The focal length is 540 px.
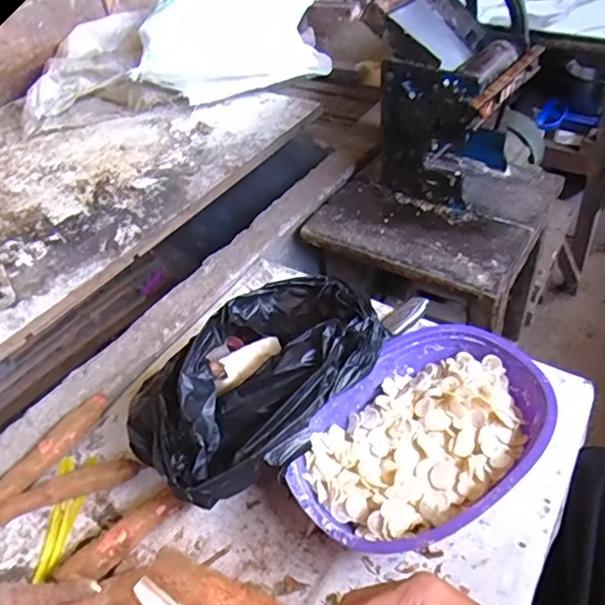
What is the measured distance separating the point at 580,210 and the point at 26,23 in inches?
62.69

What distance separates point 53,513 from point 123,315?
111.0 centimetres

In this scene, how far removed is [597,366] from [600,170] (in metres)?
0.502

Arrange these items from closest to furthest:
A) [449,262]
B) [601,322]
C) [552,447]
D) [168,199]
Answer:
1. [552,447]
2. [449,262]
3. [168,199]
4. [601,322]

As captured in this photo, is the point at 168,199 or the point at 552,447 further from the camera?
the point at 168,199

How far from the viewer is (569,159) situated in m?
1.301

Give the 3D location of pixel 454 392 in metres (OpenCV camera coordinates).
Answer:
(0.180, 0.106, 0.639)

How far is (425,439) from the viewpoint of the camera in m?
0.611

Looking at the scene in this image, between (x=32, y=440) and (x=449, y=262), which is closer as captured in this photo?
(x=32, y=440)

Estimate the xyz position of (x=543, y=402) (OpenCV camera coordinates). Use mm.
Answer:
(271, 112, 604)

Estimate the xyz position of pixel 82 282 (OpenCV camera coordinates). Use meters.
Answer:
(-0.353, -0.032, 0.892)

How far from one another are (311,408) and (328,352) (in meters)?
0.064

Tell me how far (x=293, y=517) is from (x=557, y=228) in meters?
1.026

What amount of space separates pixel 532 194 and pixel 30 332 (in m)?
0.862

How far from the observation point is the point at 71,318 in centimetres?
170.1

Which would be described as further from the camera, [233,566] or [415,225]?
[415,225]

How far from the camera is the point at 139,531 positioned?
59.6cm

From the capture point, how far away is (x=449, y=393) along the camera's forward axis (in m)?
0.640

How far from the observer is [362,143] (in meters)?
1.163

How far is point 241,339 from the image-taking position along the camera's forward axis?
0.776m

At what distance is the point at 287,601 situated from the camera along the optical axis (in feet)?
1.783

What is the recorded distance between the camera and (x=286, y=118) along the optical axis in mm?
1243

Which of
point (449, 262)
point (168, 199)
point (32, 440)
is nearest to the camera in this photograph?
point (32, 440)
